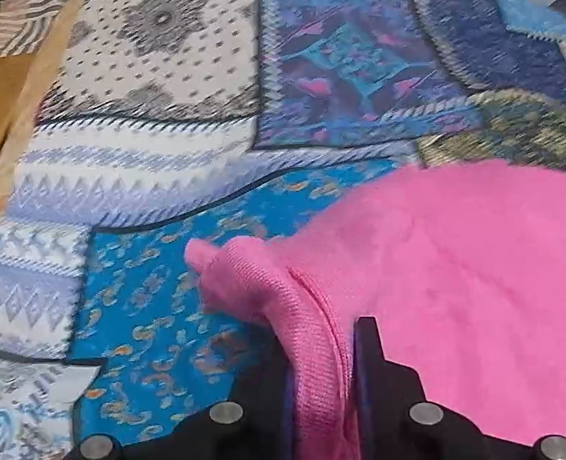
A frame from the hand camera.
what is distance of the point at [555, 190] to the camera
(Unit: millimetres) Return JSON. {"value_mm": 236}
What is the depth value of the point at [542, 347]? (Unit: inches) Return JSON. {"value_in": 6.5}
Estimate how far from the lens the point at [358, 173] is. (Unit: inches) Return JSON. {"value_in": 10.9}
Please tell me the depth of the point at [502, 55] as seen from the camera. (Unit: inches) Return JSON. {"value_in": 17.7}
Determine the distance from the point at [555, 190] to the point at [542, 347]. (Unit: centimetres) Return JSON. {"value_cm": 12.3}
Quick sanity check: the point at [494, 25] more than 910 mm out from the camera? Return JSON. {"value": false}
